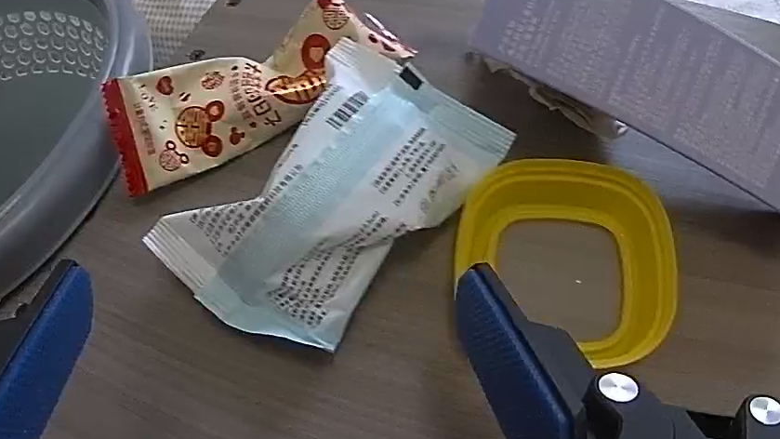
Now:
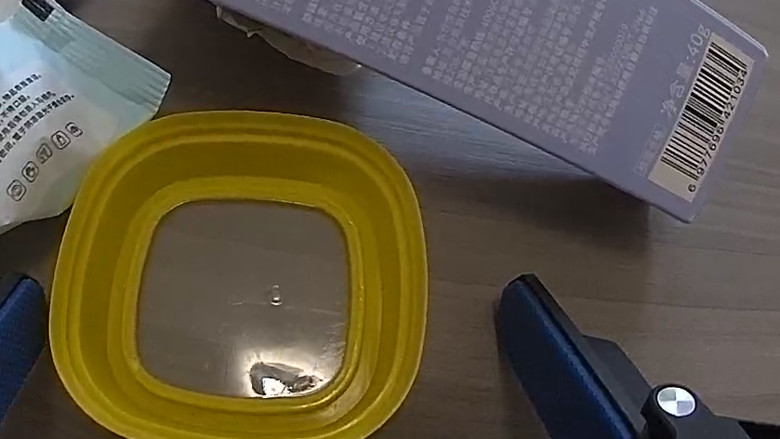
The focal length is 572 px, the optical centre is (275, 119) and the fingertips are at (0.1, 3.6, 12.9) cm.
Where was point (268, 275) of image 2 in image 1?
[572, 268]
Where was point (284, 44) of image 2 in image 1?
[576, 114]
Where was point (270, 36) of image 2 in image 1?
[569, 109]
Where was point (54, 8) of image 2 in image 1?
[423, 82]
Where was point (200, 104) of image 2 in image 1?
[526, 153]
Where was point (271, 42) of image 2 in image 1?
[566, 113]
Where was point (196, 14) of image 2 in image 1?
[498, 89]
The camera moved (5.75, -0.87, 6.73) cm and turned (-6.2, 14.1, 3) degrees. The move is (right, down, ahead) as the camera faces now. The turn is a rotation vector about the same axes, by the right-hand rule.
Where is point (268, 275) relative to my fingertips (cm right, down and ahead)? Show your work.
Match in image 1: (572, 268)
Lens distortion: too large to triangulate
Depth by eye ≈ 12.3 cm
Right of the camera = (x − centre x) × depth ÷ focal length = (268 − 275) × 12.3 ÷ 572 = -0.2 cm
Down from the camera = (y − centre y) × depth ÷ focal length = (275 − 119) × 12.3 ÷ 572 = 3.4 cm
From the fingertips = (right, down, depth) − fingertips = (-0.2, 3.4, 12.3) − (0.1, 3.6, 12.9) = (-0.3, -0.2, -0.6) cm
Between the fingers? yes
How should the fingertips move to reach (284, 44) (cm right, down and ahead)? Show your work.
Match in image 1: (576, 114)
Lens distortion: too large to triangulate
Depth by eye ≈ 14.3 cm
Right of the camera = (x − centre x) × depth ÷ focal length = (284 − 275) × 14.3 ÷ 572 = 0.2 cm
Down from the camera = (y − centre y) × depth ÷ focal length = (44 − 119) × 14.3 ÷ 572 = -1.9 cm
From the fingertips = (right, down, depth) − fingertips = (0.2, -1.9, 14.3) − (0.1, 3.6, 12.9) = (0.1, -5.5, 1.4) cm
Between the fingers? no
